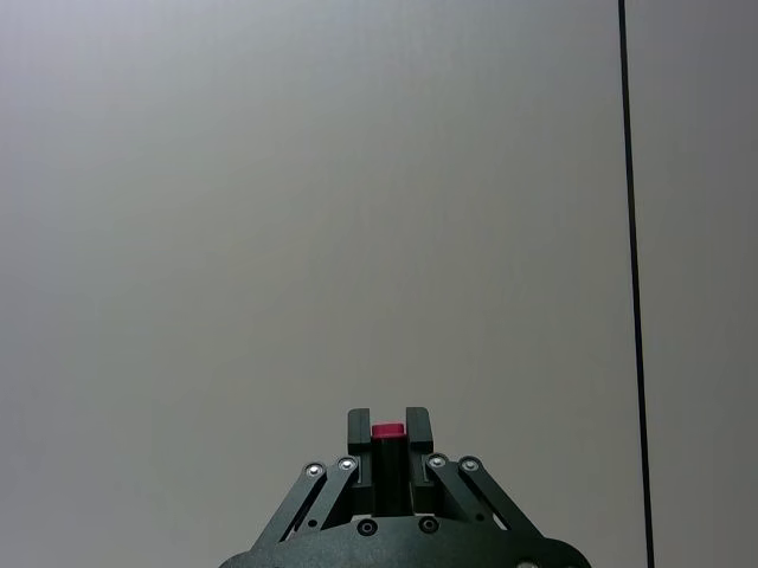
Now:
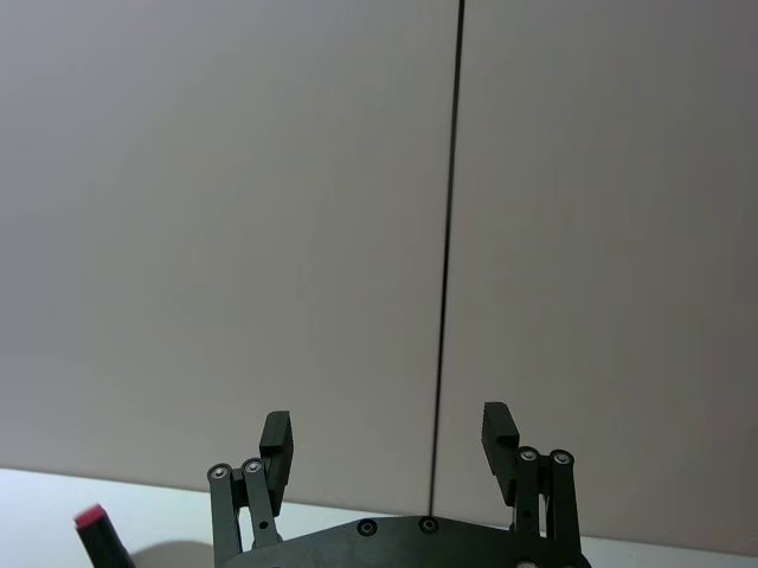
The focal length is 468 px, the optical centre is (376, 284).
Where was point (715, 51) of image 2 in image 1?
out of view
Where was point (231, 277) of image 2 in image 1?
[380, 398]
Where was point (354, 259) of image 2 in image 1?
[526, 371]
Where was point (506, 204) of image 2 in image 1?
[709, 296]
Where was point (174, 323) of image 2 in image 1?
[311, 455]
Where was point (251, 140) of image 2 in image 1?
[406, 248]
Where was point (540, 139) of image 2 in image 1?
[741, 221]
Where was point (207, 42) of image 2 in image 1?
[364, 159]
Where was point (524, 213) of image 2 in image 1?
[734, 306]
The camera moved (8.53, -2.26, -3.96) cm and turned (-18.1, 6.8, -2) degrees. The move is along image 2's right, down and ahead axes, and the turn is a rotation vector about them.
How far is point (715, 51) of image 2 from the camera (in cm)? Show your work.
In image 1: out of view, so can't triangulate
Estimated depth ≈ 31.1 cm
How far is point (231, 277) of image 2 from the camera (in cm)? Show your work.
In image 1: (380, 398)
Lens distortion: small
Without the rotation = (380, 398) rotated by (18.1, -6.8, 2) degrees = (323, 247)
Parallax in x = 323 − 231 = 92 px
Pixels from centre = 323 − 376 = -53 px
Depth = (focal length × move right − pixels from centre × move ahead) / parallax = (468 × 8.53 − (-53) × (-3.96)) / 92 = (3992.04 − 209.88) / 92 = 3782.16 / 92 = 41.1 cm
